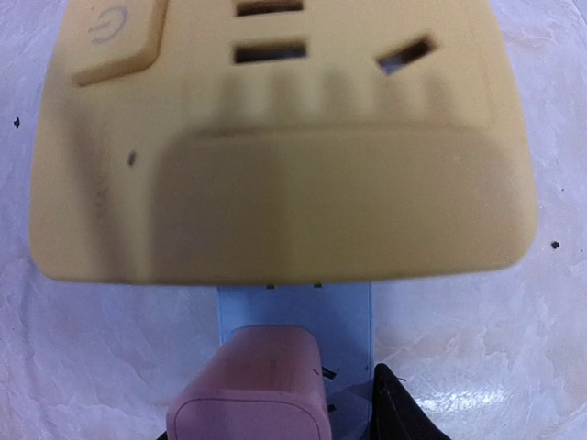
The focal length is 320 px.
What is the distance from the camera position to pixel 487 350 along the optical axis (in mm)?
107

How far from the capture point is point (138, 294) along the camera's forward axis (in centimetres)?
11.5

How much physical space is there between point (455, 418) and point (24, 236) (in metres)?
0.213

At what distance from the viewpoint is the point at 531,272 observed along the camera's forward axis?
108 millimetres

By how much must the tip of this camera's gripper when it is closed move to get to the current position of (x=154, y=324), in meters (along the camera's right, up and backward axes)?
(-0.056, 0.010, -0.020)

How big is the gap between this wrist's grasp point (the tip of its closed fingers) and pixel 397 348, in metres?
0.040

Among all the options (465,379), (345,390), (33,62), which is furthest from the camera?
(33,62)

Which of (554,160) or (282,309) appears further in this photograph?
(554,160)

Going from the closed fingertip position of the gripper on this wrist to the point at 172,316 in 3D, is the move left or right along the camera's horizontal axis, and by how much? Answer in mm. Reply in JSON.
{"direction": "left", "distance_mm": 48}

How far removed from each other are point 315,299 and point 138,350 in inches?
3.17

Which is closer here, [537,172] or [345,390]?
[345,390]

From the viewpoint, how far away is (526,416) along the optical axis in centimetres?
10.2

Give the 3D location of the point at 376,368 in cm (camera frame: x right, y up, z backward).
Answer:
(2.5, -4.5, -8.9)

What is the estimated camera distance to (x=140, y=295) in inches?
4.54

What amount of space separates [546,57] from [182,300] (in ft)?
0.670

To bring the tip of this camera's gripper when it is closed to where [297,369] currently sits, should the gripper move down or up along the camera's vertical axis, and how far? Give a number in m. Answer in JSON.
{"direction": "up", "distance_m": 0.023}

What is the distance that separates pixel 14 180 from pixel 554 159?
0.263m

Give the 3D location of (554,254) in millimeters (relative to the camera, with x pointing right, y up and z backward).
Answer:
(112, -15, -108)

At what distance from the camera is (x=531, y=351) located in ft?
0.344

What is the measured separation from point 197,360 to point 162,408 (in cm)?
3.0

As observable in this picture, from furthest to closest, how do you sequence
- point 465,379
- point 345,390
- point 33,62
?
1. point 33,62
2. point 465,379
3. point 345,390

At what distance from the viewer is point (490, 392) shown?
10.5 centimetres

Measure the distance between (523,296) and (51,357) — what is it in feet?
0.699

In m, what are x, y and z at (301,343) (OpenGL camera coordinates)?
(0.002, -0.029, -0.074)

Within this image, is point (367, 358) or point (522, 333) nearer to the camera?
point (367, 358)

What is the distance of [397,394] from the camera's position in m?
0.073

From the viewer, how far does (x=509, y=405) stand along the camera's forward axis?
0.339 feet
